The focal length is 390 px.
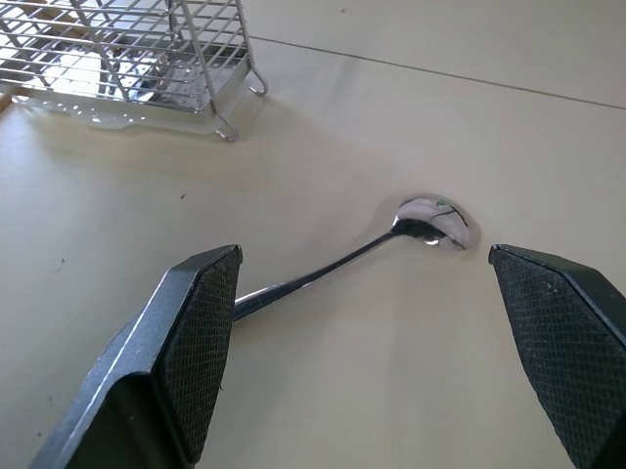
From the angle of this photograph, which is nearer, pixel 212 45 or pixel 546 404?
pixel 546 404

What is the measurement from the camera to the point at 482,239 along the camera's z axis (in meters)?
0.202

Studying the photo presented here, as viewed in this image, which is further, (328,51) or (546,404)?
(328,51)

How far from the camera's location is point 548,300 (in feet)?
0.252

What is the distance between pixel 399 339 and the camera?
0.169 metres

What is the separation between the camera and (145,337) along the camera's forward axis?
6.1cm

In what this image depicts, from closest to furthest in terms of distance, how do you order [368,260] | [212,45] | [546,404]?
[546,404], [368,260], [212,45]

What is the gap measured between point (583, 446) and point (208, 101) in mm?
260

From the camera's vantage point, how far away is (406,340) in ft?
0.553

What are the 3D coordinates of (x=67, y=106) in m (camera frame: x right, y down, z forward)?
(-0.185, -0.098, 0.294)

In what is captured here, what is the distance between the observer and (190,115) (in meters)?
0.266

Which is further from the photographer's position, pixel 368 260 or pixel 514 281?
pixel 368 260

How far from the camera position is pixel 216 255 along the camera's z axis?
3.52 inches

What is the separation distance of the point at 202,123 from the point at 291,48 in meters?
0.125

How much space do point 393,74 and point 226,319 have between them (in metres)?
0.275

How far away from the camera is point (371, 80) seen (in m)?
0.302

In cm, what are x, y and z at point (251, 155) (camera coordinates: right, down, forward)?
(-3.8, -5.3, 26.1)

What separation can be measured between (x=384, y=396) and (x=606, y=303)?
0.105 metres

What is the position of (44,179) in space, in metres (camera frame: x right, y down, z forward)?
(-0.184, -0.038, 0.267)

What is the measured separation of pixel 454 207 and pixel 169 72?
0.208 meters

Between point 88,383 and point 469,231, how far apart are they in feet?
0.633

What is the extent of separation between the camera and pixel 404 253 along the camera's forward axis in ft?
0.660

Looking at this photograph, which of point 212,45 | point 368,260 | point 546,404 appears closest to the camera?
point 546,404
